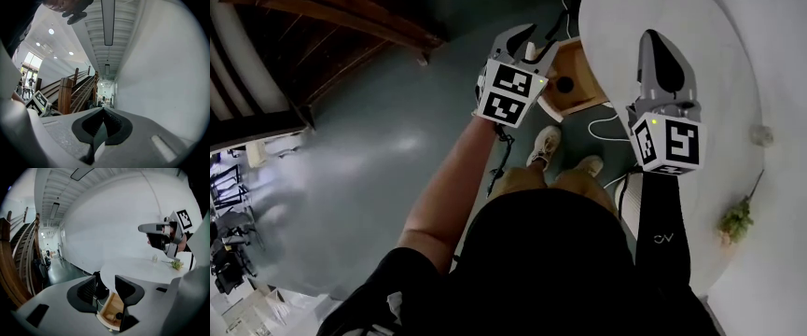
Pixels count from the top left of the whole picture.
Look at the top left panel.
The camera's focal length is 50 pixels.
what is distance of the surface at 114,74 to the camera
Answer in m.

That's 3.410m.

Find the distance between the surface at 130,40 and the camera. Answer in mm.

It's about 934mm away.

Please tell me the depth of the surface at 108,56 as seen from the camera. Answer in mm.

Close to 2004mm.

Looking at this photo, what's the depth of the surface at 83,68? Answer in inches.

Estimated at 178.2in.

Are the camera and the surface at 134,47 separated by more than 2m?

Nope

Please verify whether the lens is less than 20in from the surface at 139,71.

Nope

